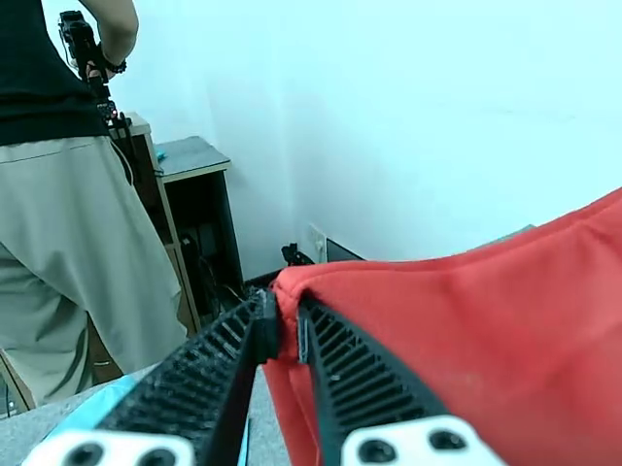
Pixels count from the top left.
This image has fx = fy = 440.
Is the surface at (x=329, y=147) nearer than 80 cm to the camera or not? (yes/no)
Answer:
no
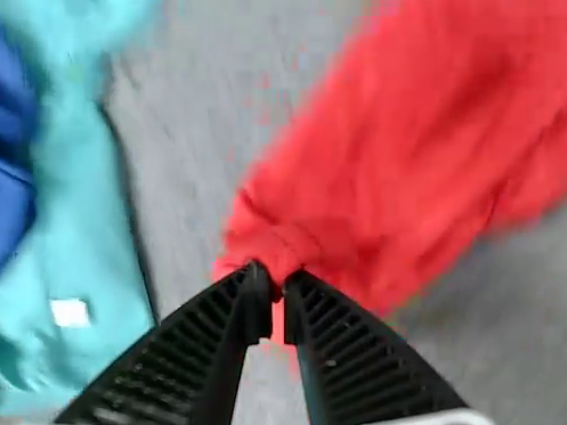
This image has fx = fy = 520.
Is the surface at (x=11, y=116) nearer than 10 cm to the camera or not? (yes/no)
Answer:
no
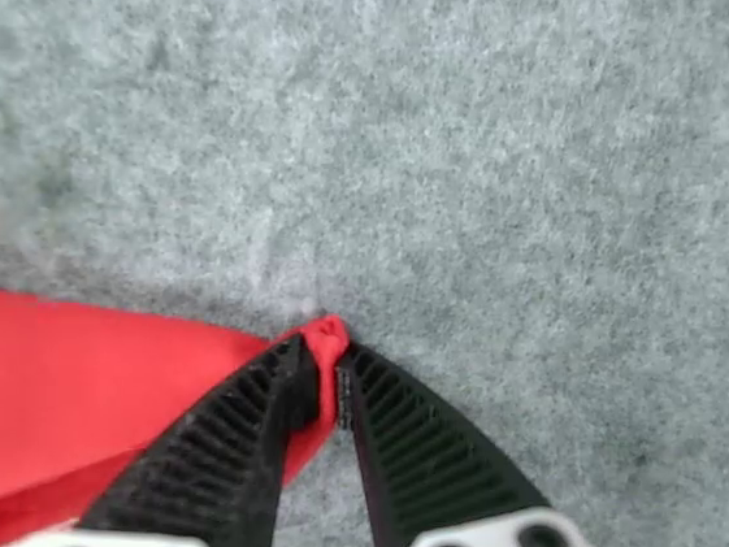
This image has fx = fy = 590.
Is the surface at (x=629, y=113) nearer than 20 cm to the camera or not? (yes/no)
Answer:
yes
